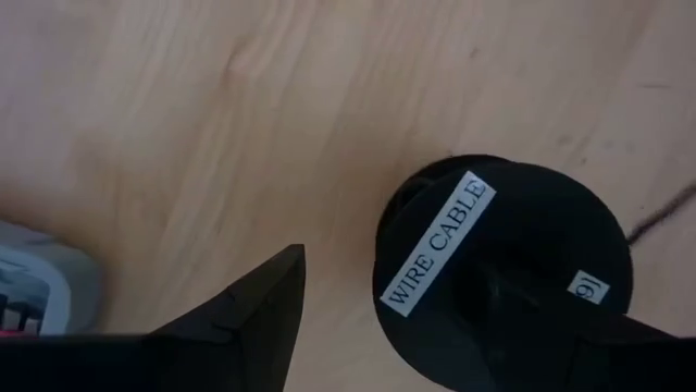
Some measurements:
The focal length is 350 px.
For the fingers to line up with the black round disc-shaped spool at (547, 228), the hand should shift 0.042 metres to the right.
